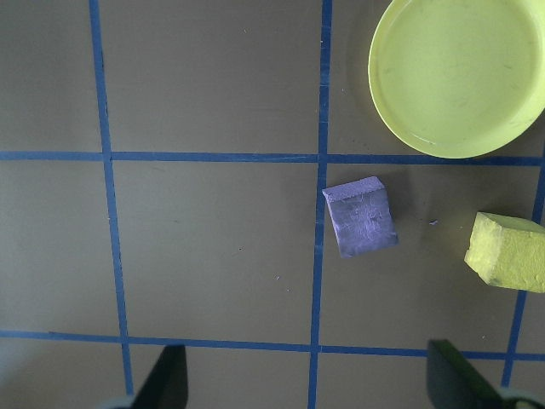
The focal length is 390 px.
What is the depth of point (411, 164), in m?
0.431
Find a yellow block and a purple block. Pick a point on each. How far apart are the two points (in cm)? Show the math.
Yellow block: at (508, 252), depth ≈ 38.5 cm
Purple block: at (360, 218), depth ≈ 39.2 cm
Gap across the image ≈ 14.8 cm
Depth gap = 39.2 - 38.5 = 0.7 cm
Total distance = sqrt(gap across the image^2 + depth gap^2) = sqrt(14.8^2 + 0.7^2) = 14.8 cm
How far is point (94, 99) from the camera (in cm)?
43.7
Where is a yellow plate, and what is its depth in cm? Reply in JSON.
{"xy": [460, 73], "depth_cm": 40.0}
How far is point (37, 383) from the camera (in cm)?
54.2
